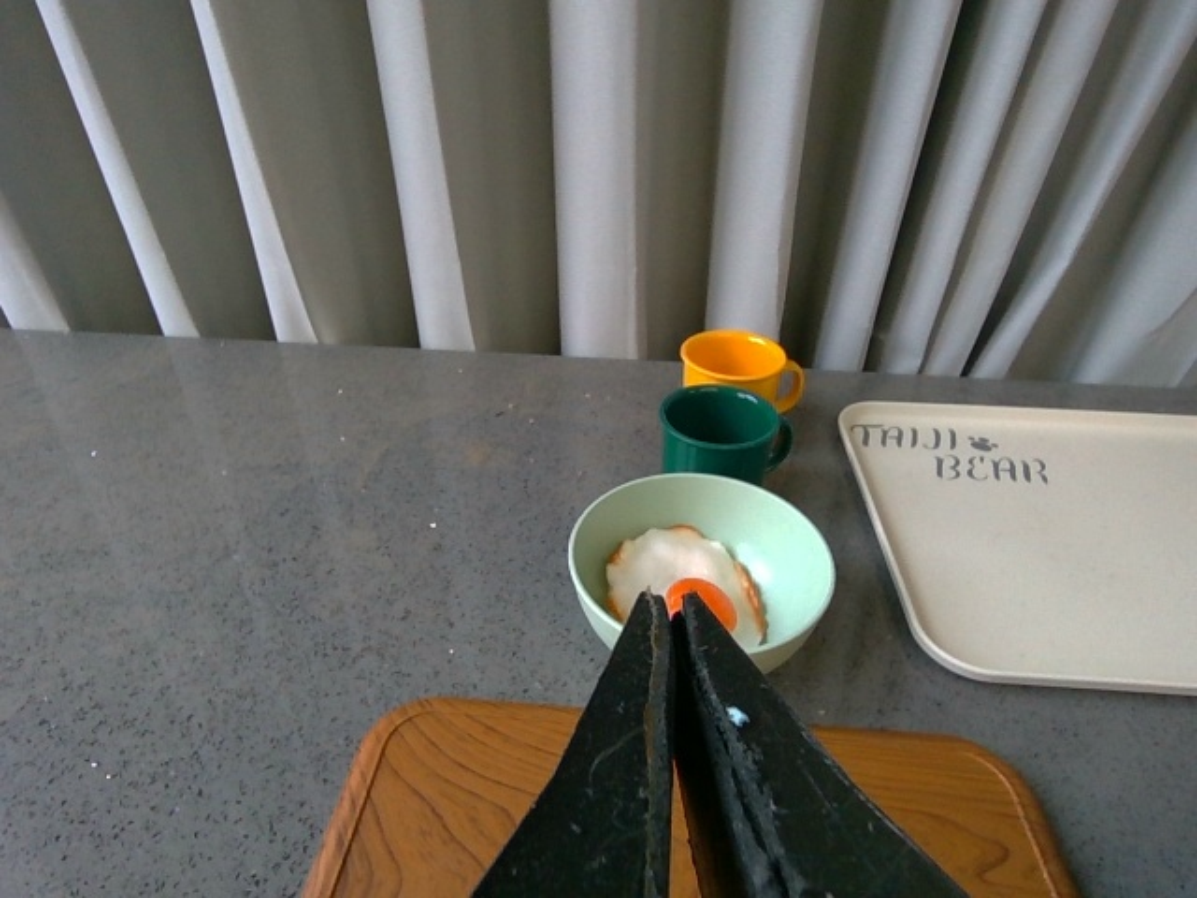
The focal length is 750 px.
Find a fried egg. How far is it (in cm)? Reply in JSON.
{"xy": [670, 562], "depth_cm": 40.7}
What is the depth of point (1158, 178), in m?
0.563
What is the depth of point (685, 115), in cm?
56.9
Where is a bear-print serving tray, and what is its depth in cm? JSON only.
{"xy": [1037, 528], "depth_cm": 47.9}
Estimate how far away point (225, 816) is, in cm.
31.3
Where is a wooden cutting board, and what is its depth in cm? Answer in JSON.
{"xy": [446, 775], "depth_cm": 31.7}
